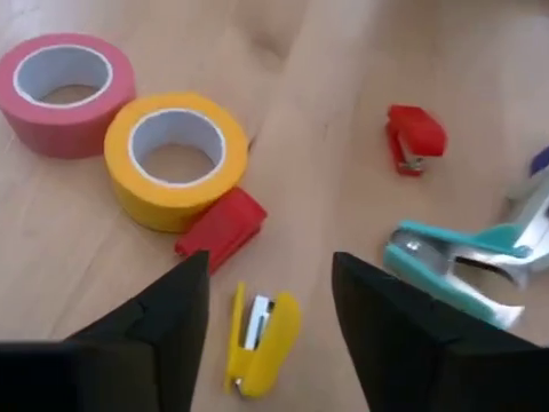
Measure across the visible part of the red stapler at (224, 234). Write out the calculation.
Physical size: about 2.0 cm
Opposite edges: (204, 214), (238, 249)
Apparent size = sqrt((238 - 204)^2 + (249 - 214)^2) = 49 px
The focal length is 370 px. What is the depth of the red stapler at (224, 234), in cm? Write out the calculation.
Depth = focal length * physical size / apparent size = 370 * 2.0 / 49 = 15.1 cm
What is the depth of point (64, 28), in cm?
22.0
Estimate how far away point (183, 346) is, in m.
0.074
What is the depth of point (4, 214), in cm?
15.9
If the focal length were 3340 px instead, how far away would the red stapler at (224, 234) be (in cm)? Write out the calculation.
Depth = focal length * physical size / apparent size = 3340 * 2.0 / 49 = 136.3 cm
